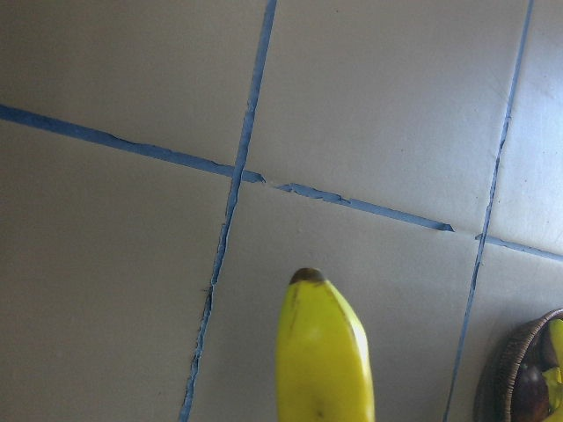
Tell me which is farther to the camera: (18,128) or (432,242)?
(432,242)

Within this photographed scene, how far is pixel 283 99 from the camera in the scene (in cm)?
39.3

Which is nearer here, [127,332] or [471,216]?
[127,332]

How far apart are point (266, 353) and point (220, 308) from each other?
75 mm

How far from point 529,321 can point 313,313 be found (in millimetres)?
698

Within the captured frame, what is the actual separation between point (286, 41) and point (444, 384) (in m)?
0.496

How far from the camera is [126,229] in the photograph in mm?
330

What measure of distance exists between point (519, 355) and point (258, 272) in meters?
0.435

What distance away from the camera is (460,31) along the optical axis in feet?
1.694

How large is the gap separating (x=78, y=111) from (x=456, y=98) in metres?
0.442

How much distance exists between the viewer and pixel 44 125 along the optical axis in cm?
29.3

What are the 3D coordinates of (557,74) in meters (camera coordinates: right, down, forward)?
(0.439, -0.222, 0.648)

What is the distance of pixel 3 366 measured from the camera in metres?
0.294

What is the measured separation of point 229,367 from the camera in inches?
15.39

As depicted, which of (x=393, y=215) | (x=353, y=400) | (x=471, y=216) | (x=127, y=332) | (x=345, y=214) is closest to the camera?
(x=353, y=400)

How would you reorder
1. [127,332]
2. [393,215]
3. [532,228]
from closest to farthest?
[127,332] < [393,215] < [532,228]

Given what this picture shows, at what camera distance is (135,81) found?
0.322m

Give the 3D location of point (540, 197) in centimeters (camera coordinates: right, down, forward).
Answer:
(41.5, -2.6, 65.5)

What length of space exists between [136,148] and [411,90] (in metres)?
0.323

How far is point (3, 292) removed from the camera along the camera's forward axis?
0.290m

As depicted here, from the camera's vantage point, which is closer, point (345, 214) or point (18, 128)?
point (18, 128)

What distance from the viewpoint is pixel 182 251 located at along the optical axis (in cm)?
35.6

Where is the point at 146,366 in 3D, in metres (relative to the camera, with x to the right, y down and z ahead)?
(-0.116, 0.130, 0.349)
